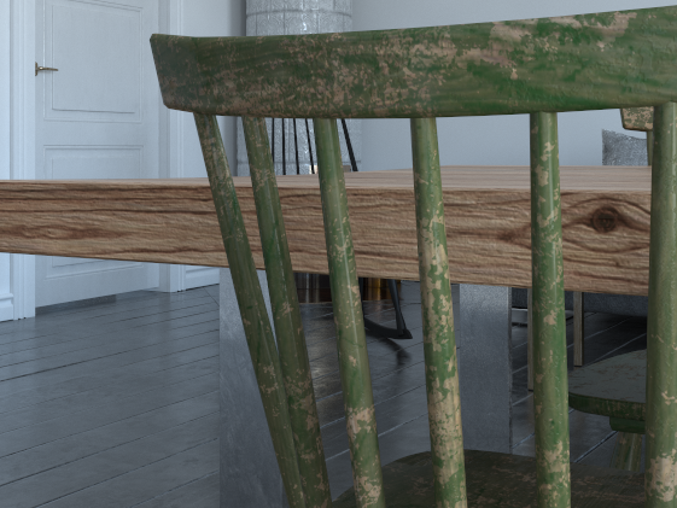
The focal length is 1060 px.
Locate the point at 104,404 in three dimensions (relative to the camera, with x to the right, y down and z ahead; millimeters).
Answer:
(-685, 437, 3189)

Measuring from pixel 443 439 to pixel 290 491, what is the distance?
0.62ft

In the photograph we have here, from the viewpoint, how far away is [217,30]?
19.4 ft

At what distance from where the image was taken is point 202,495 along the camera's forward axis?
7.76 ft

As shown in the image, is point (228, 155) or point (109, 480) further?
point (228, 155)

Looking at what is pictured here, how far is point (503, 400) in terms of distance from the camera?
1.63 m

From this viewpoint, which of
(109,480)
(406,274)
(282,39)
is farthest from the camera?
(109,480)

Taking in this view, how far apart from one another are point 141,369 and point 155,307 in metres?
1.46

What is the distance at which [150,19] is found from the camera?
5501mm

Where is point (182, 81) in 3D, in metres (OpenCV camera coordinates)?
(-0.10, -0.12, 0.71)

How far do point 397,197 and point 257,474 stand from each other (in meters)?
0.50

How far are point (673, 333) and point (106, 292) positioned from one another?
498 cm

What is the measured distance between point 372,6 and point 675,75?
5726 millimetres

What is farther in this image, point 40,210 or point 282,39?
point 40,210

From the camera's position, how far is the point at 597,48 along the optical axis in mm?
533

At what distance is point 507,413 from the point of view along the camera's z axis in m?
1.63

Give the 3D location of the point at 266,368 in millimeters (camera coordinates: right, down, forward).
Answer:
(-50, 78, 749)

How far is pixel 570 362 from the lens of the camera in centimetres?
376

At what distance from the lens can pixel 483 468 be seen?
1030 mm

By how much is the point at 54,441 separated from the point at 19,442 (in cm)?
9

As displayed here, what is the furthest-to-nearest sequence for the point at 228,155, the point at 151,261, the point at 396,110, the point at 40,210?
1. the point at 228,155
2. the point at 40,210
3. the point at 151,261
4. the point at 396,110

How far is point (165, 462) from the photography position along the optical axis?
261 centimetres
